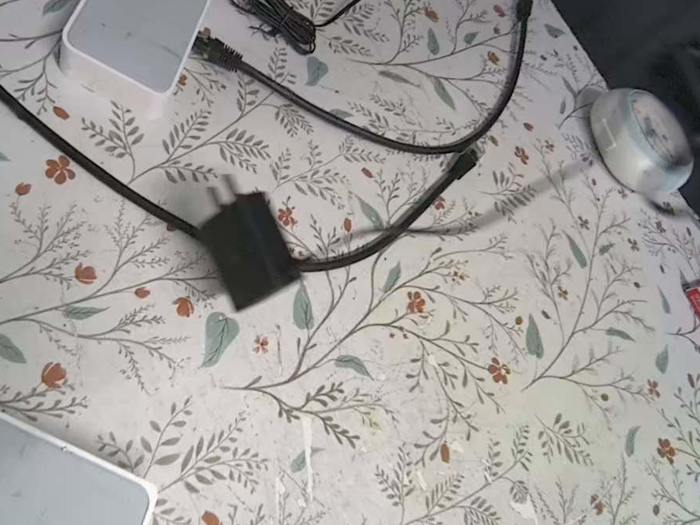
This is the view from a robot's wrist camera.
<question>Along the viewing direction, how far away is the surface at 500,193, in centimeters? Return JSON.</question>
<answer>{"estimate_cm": 48.5}</answer>
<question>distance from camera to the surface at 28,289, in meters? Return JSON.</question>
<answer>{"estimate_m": 0.240}</answer>
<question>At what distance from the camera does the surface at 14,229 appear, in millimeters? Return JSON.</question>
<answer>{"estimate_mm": 247}</answer>
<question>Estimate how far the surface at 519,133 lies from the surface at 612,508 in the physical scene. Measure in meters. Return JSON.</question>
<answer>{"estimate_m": 0.299}</answer>
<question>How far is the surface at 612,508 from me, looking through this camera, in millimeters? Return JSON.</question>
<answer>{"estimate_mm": 408}</answer>
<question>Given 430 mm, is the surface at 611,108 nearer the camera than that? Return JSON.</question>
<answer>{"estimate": false}</answer>
